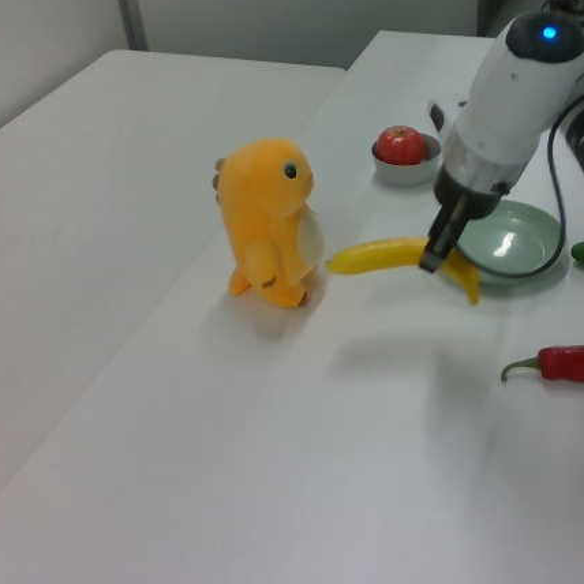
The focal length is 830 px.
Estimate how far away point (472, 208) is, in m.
0.891
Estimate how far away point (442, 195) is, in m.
0.902
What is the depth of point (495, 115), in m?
0.781
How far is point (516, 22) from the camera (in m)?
0.753
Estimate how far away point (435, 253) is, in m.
0.920
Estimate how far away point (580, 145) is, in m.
0.796
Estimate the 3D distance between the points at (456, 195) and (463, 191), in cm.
0.9
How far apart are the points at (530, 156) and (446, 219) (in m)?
0.125
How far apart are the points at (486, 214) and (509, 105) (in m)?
0.170
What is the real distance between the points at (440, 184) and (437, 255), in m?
0.080
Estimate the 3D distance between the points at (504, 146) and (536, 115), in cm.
5.1
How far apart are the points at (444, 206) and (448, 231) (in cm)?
3.1
